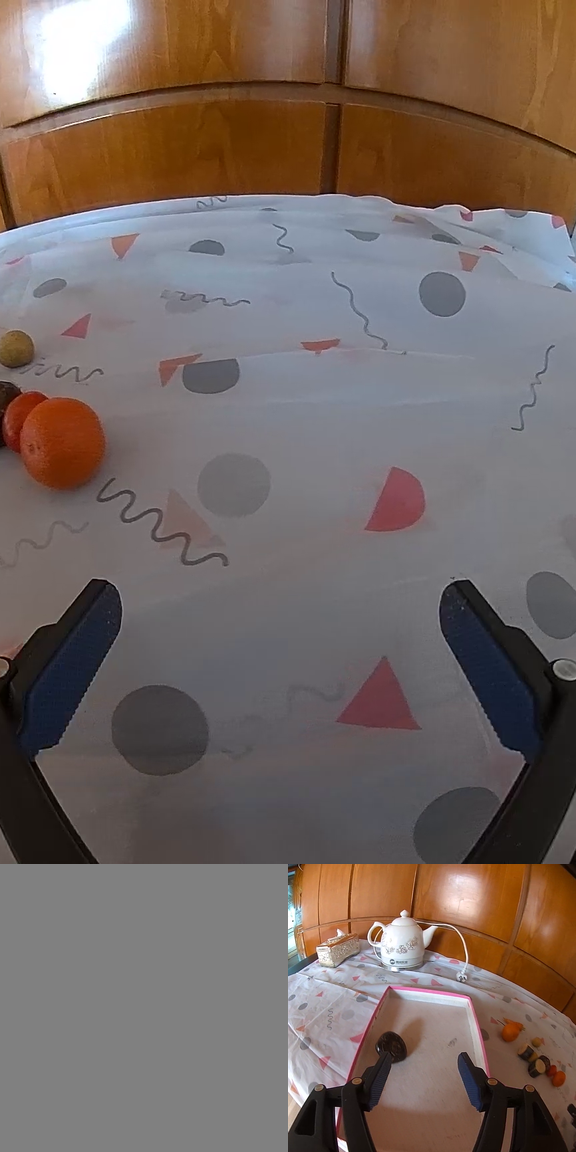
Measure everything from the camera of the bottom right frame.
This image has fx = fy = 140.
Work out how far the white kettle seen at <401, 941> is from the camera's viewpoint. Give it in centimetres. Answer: 35.8
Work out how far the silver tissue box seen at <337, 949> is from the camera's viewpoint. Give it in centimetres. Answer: 38.9
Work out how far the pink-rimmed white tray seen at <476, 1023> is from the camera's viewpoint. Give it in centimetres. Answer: 24.2
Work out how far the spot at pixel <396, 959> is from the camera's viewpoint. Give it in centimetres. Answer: 38.9
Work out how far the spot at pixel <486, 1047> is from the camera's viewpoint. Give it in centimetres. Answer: 24.0
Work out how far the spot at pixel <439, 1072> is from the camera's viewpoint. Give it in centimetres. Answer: 18.8
